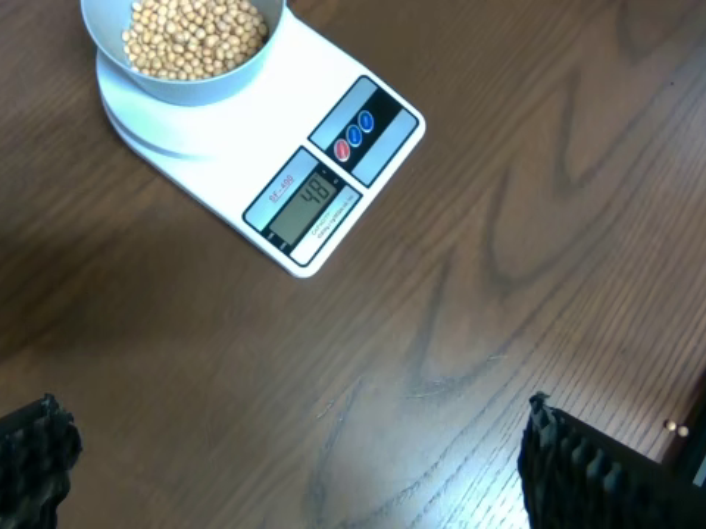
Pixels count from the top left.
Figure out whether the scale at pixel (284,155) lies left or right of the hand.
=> left
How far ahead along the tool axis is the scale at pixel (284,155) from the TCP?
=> 0.259 m
